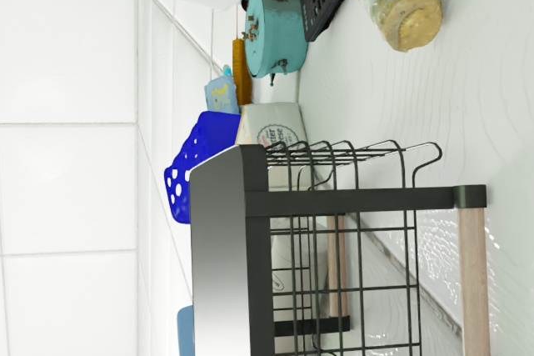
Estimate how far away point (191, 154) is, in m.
0.850
